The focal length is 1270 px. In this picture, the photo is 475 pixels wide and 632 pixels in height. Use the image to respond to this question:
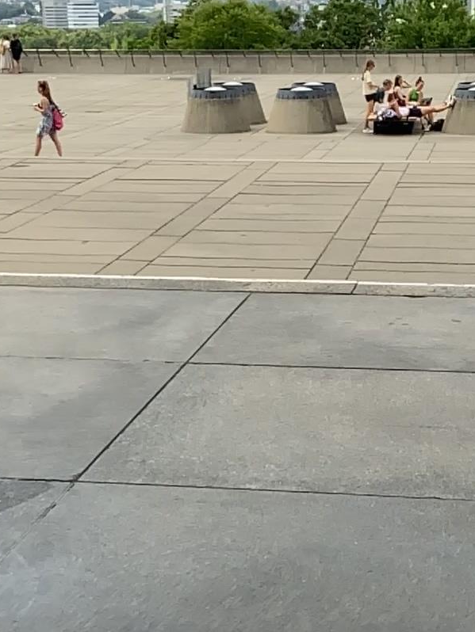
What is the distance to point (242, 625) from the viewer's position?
294 centimetres

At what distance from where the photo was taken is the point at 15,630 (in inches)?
115

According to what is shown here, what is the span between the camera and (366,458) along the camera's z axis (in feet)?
13.2

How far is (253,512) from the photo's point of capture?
362 centimetres
